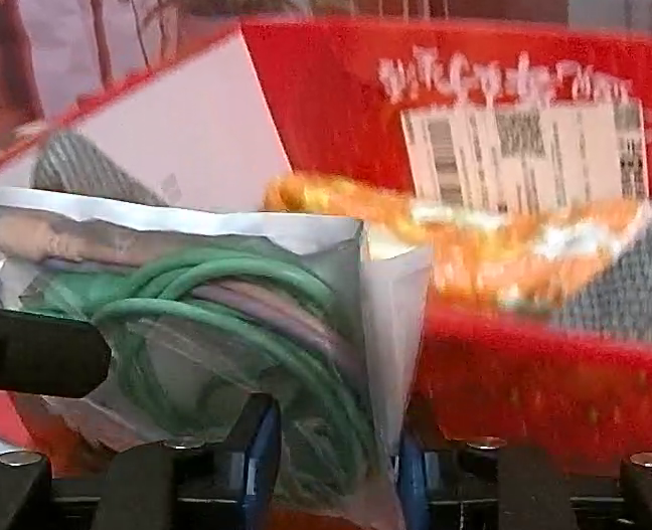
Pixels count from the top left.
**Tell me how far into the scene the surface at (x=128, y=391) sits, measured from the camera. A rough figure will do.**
It's about 17 cm away.

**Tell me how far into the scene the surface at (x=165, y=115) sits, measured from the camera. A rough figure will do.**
It's about 39 cm away.

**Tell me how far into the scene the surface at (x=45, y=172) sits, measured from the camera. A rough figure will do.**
It's about 27 cm away.

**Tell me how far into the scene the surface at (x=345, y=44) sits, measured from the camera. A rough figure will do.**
It's about 41 cm away.

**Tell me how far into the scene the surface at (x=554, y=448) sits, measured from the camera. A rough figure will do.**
It's about 17 cm away.

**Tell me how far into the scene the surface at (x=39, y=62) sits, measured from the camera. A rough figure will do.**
It's about 94 cm away.

